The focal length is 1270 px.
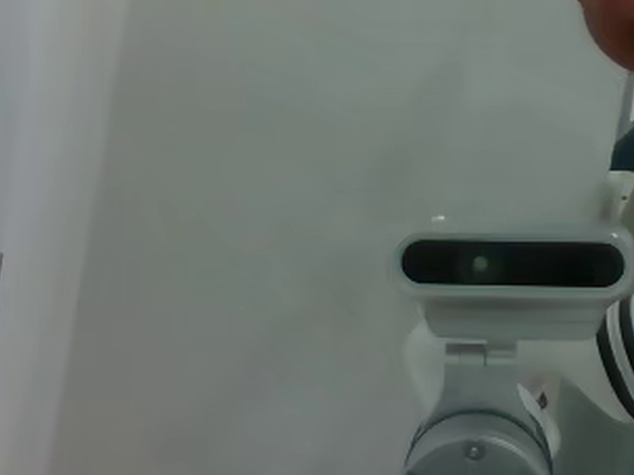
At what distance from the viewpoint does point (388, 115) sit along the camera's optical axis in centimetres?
169.1

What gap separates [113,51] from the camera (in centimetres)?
159.7

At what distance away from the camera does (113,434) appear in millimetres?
1661

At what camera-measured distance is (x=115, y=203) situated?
5.456ft

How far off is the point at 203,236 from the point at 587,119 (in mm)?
542

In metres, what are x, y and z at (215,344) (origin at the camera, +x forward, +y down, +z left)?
(1.672, 0.141, 0.133)

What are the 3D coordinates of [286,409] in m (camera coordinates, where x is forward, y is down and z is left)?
(1.680, 0.228, 0.040)

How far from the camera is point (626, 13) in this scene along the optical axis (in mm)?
828

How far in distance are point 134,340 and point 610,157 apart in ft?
2.241

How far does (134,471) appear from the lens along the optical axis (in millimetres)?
1664

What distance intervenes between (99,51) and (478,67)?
50.6 centimetres

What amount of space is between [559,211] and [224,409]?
0.525 metres

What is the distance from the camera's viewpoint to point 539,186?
1715mm

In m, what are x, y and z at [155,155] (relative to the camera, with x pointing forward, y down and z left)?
(1.667, -0.108, 0.211)

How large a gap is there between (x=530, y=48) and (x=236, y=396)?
0.610m

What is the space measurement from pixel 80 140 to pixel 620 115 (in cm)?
72.2

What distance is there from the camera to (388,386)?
1696 millimetres

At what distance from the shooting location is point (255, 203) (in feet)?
5.504
